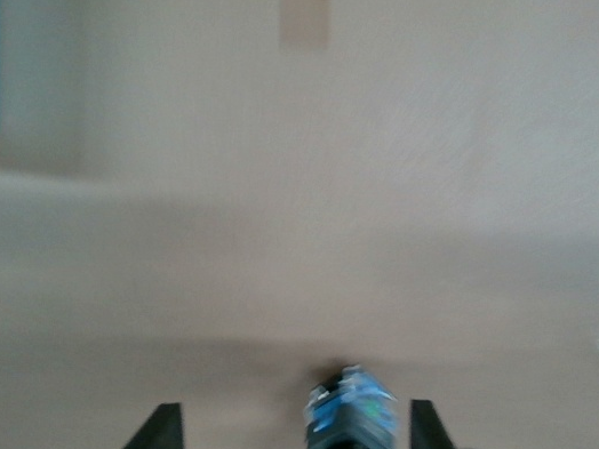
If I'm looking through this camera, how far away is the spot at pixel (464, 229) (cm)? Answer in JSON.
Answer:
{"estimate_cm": 23.0}
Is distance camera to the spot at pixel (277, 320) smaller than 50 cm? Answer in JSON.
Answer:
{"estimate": true}
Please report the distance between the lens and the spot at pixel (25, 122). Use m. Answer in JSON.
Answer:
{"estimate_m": 0.210}
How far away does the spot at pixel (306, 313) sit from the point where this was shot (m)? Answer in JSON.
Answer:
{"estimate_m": 0.229}
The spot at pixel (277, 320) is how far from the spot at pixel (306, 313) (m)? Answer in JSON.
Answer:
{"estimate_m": 0.016}
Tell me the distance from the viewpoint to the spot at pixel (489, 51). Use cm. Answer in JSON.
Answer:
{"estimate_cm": 22.0}
